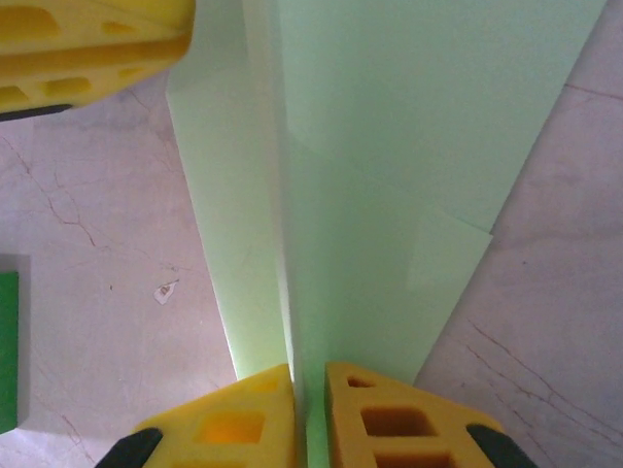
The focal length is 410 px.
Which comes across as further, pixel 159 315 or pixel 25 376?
pixel 25 376

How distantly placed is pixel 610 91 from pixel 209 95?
0.092 meters

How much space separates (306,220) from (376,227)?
0.057ft

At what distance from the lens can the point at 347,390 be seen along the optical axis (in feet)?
0.248

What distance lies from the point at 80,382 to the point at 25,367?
0.035 meters

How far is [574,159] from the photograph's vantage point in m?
0.073

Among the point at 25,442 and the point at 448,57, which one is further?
the point at 25,442

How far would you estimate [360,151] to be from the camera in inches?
3.58

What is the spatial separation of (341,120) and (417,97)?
0.058 ft

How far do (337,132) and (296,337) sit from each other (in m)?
0.049

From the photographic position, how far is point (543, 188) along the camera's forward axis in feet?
0.247

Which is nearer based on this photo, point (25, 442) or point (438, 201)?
point (438, 201)

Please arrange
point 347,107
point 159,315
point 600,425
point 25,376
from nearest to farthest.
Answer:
point 600,425 → point 347,107 → point 159,315 → point 25,376

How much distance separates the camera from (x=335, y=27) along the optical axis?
0.305 feet

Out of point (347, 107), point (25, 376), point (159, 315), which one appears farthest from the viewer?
point (25, 376)

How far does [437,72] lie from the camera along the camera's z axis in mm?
83

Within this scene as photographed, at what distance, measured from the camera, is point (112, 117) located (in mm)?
133

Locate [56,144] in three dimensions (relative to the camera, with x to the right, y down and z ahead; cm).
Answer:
(-9.6, -3.3, 14.9)

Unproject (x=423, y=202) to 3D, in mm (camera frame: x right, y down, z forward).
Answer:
(24, -7, 85)

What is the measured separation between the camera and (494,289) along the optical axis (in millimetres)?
79

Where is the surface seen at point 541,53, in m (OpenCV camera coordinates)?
(0.043, -0.034, 0.075)

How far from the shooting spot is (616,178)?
0.070 meters

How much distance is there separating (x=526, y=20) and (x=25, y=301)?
0.187 metres
